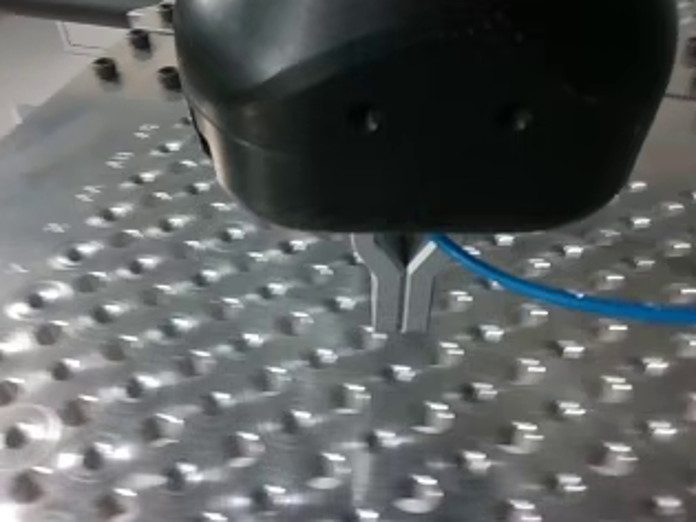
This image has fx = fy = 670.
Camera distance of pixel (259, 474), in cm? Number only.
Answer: 14.5
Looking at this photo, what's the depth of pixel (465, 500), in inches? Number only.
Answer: 5.5
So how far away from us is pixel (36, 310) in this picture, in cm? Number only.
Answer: 18.3
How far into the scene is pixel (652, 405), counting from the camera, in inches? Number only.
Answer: 6.2
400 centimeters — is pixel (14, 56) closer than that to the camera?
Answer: Yes.
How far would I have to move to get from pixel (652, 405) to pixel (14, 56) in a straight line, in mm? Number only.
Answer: 1992
